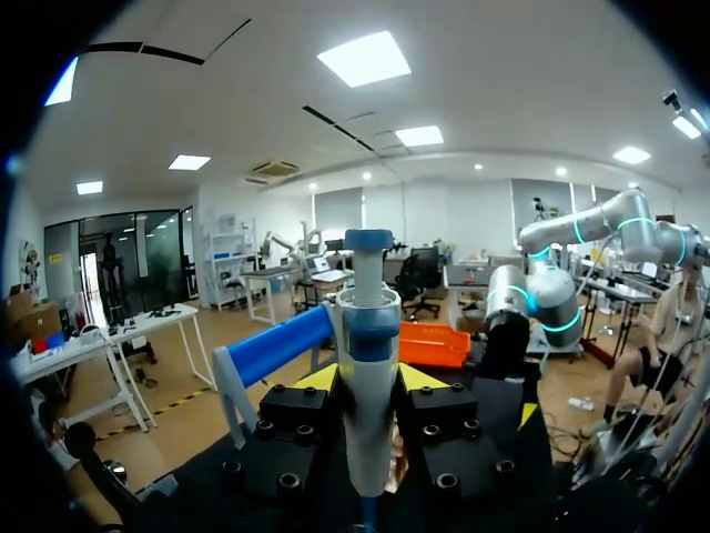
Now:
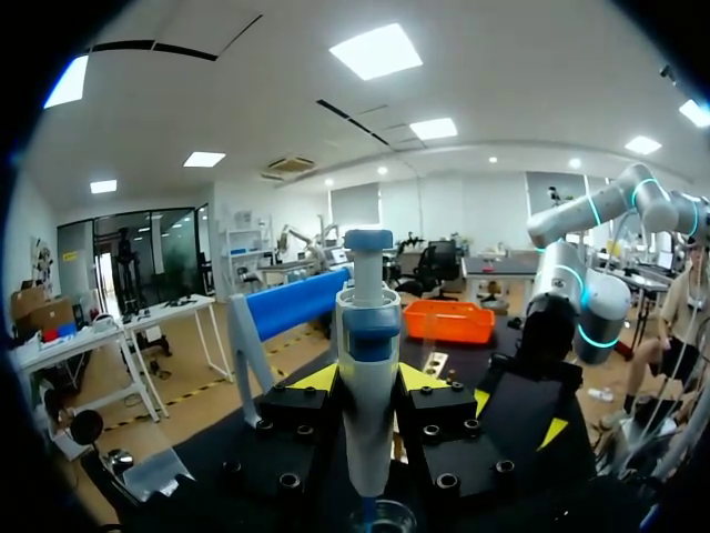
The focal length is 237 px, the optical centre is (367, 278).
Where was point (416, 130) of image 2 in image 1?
[402, 137]
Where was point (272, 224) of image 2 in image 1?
[255, 229]
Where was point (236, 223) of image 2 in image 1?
[220, 227]
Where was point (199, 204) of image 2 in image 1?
[183, 207]
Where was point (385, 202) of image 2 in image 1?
[368, 207]
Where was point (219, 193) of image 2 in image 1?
[203, 196]
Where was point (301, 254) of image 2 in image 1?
[283, 260]
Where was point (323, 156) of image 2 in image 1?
[308, 160]
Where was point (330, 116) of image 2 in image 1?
[315, 122]
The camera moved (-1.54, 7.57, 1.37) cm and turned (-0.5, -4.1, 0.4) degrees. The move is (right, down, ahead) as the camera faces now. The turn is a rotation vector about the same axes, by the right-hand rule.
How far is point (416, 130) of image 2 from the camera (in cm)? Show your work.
Same point in image 1: (402, 137)
Lens distortion: too large to triangulate
Estimated depth ≈ 281.5 cm
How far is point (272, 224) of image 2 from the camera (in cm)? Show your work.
Same point in image 1: (255, 229)
Lens distortion: too large to triangulate
Estimated depth ≈ 508.7 cm
